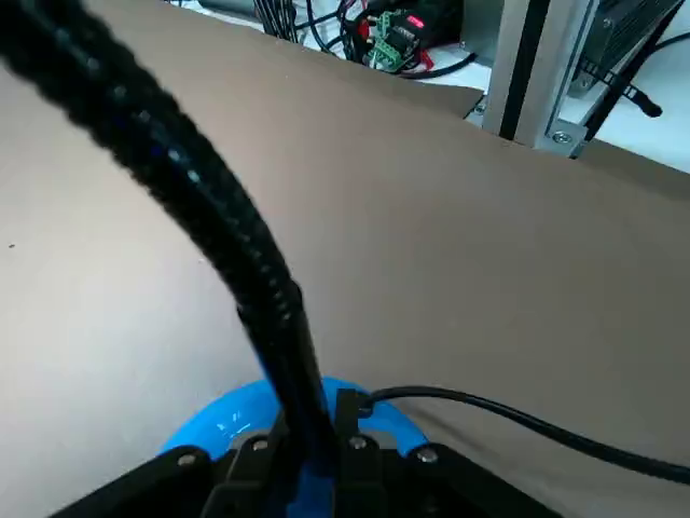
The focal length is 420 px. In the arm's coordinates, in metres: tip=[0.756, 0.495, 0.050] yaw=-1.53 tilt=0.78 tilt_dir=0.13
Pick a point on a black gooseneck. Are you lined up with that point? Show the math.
Black gooseneck: at (232, 232)
Spot straight below the gripper: (323, 407)
Gap right in the picture ~ 0.005 m (measured parallel to the ground, though from here the point appears left of the landing spot)
Gap up in the picture ~ -0.014 m (measured parallel to the ground, though from here the point appears above the landing spot)
Picture right, in the arm's axes = (cos(yaw), sin(yaw)) = (cos(-1.53), sin(-1.53)) = (0.041, -0.999)
Picture up, in the arm's axes = (-sin(yaw), cos(yaw)) = (0.999, 0.041)
Move = gap right * picture right + gap up * picture up = 0.005 * (0.041, -0.999) + (-0.014) * (0.999, 0.041) = (-0.014, -0.006) m
Target = tip + move = (0.756, 0.495) + (-0.014, -0.006) = (0.742, 0.489) m
Distance to move = sqrt((-0.014)**2 + (-0.006)**2) = 0.015 m
Lined up (within 0.02 m)? 0.015 < 0.02, so yes
